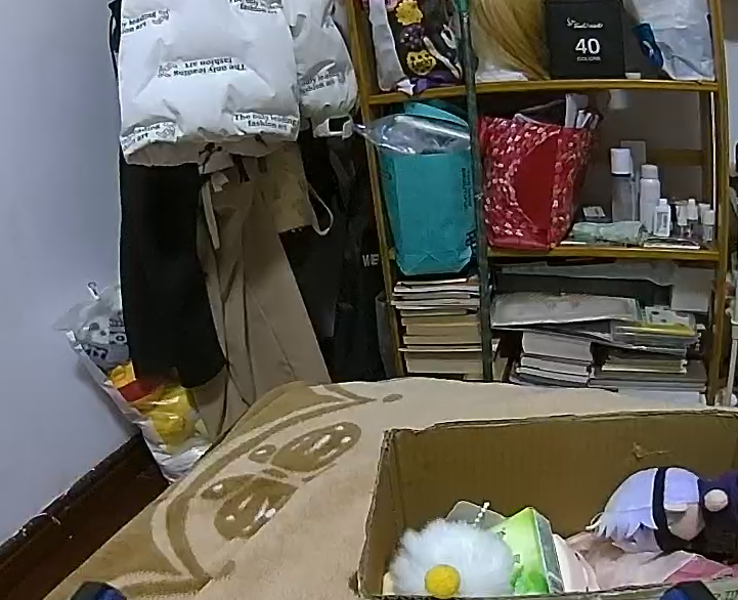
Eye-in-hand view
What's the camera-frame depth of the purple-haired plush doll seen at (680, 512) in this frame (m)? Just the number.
0.299
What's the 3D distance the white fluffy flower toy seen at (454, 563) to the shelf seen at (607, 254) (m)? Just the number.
0.993
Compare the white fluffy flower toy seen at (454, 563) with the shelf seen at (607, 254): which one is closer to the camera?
white fluffy flower toy
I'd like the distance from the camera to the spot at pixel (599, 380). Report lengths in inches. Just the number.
49.2
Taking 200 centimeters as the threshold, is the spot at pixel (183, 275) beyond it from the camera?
No.
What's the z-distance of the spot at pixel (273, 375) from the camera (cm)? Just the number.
132.7
